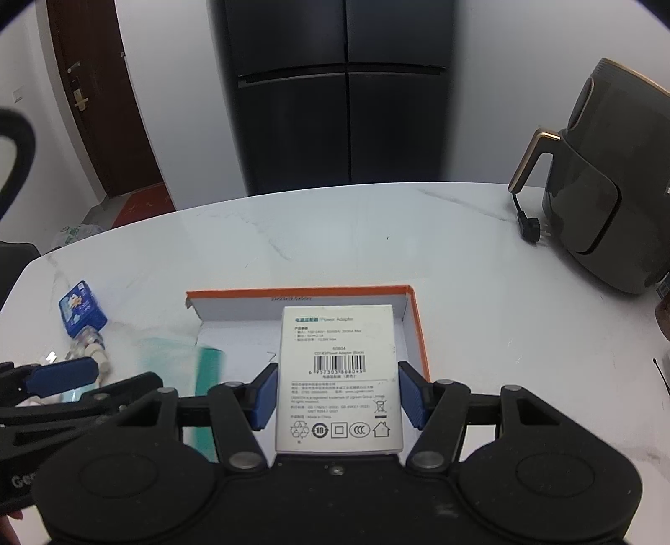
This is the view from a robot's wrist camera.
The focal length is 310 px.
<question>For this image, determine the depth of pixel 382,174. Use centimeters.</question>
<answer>Close to 128.2 cm.</answer>
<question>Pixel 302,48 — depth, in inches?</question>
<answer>Estimated at 32.8 in.</answer>
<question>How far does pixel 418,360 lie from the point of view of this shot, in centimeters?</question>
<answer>Estimated at 25.1 cm.</answer>
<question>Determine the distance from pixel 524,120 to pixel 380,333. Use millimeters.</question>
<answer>They're about 940 mm apart.</answer>
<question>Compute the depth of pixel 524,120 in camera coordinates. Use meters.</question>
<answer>The depth is 0.698 m.</answer>
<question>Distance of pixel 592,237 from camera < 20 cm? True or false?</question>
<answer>false</answer>
